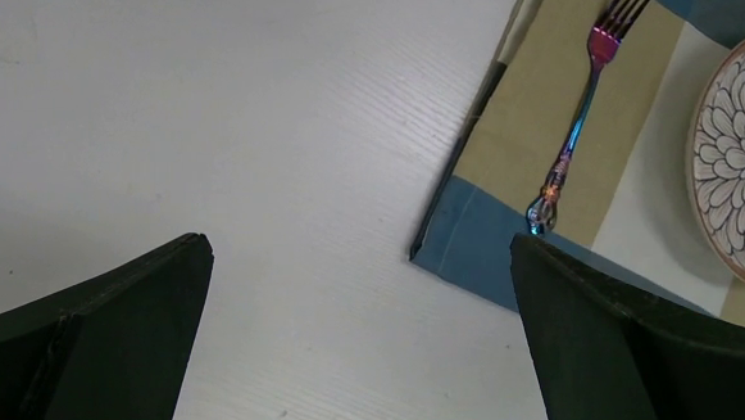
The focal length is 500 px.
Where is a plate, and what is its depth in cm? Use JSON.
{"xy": [736, 170], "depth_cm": 40.2}
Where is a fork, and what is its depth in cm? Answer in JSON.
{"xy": [627, 5], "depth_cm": 37.3}
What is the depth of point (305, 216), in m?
0.321
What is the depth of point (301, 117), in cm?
31.8
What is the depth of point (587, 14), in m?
0.365
